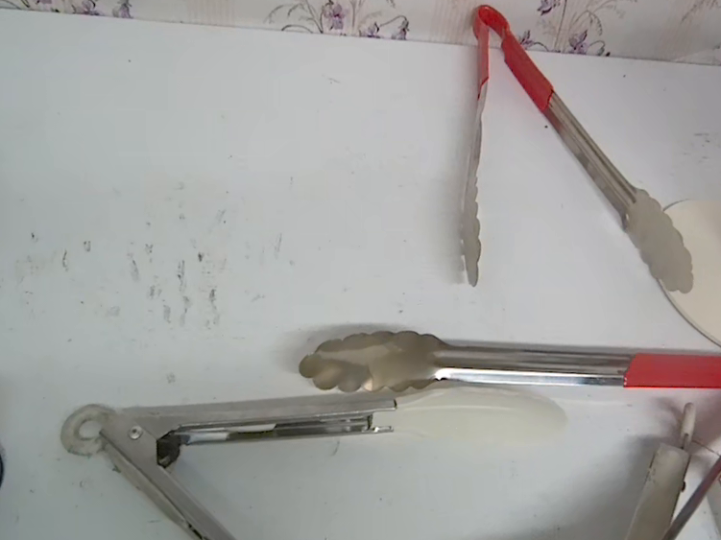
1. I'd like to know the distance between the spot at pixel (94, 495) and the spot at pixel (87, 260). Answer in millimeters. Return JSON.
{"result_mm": 132}
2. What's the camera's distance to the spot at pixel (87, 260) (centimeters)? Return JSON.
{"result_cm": 38.2}
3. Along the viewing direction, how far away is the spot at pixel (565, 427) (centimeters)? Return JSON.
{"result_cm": 34.8}
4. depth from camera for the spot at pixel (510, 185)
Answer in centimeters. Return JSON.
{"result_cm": 46.3}
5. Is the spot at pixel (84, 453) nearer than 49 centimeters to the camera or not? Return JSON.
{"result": true}
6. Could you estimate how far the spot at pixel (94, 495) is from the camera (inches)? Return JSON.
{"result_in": 12.0}
